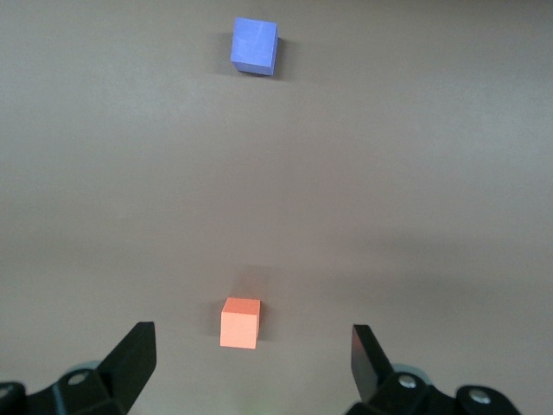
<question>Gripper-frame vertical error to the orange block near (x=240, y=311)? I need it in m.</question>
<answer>down 0.162 meters</answer>
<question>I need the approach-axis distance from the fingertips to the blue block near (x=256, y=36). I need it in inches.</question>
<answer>13.7 inches</answer>
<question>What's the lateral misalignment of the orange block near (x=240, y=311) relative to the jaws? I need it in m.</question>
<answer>left 0.050 meters</answer>
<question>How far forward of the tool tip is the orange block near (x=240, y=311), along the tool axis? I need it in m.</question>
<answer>0.391 meters</answer>
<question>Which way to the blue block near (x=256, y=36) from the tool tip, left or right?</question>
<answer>left</answer>
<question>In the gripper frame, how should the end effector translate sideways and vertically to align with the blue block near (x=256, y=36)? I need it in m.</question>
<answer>left 0.018 meters, then up 0.269 meters</answer>
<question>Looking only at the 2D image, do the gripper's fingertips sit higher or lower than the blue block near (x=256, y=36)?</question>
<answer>lower</answer>
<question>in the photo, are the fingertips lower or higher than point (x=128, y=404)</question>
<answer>higher</answer>
